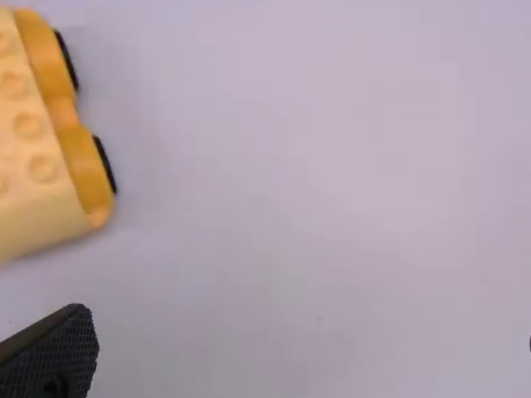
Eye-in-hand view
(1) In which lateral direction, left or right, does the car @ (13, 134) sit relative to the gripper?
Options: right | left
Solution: left
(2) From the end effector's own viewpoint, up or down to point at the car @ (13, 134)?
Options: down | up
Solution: up
